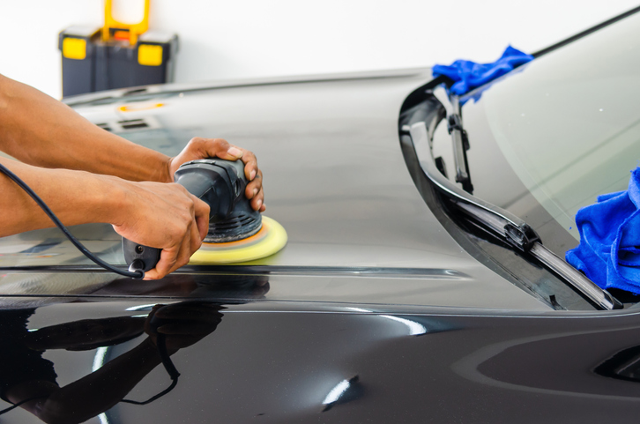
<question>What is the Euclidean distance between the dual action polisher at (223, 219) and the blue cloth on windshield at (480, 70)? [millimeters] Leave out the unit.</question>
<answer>925</answer>
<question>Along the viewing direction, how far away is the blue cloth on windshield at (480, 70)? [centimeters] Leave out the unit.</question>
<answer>190.5</answer>
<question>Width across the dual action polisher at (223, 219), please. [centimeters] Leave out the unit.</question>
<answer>16.0</answer>
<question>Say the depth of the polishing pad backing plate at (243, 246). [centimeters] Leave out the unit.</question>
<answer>121.3</answer>
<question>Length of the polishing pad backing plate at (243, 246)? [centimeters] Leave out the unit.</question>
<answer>15.2</answer>
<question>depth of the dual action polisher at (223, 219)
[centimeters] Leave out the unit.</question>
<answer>122.8</answer>
